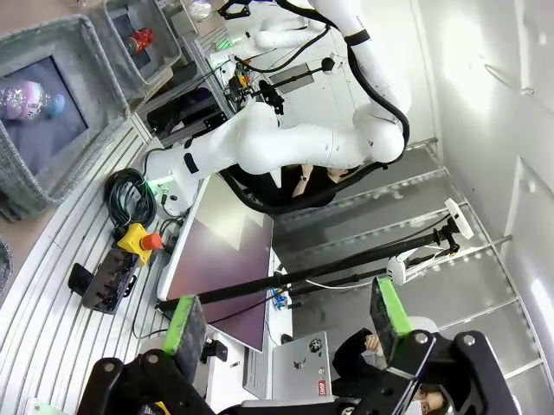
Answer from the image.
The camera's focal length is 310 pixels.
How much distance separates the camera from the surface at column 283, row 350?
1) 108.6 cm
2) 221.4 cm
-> 1)
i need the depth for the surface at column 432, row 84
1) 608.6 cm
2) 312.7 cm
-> 2)
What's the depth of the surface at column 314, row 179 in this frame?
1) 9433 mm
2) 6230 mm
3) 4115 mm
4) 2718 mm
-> 4)
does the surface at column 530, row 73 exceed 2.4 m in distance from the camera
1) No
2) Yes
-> 1)
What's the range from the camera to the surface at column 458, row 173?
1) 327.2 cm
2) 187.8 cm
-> 1)
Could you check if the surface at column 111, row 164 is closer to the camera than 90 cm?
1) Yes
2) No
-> 1)
